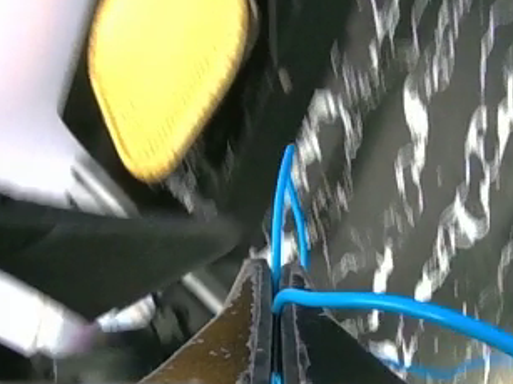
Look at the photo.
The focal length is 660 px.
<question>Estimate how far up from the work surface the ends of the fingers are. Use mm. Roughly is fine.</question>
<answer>260 millimetres</answer>
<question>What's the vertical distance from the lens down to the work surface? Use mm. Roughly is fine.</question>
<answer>366 millimetres</answer>
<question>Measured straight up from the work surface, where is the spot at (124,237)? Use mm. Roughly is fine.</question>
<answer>239 millimetres</answer>
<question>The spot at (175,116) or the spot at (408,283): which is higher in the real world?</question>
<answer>The spot at (175,116)</answer>
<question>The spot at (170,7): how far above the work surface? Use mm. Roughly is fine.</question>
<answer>45 millimetres</answer>
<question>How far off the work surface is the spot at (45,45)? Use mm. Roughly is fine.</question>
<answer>75 millimetres</answer>
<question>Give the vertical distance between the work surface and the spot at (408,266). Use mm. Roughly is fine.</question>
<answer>0 millimetres</answer>
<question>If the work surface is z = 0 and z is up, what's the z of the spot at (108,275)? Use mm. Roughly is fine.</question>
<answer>237 millimetres</answer>
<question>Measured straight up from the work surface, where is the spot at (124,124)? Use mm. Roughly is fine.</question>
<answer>49 millimetres</answer>
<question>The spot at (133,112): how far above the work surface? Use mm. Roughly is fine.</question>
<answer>47 millimetres</answer>
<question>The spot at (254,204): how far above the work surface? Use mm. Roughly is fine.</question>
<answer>45 millimetres</answer>
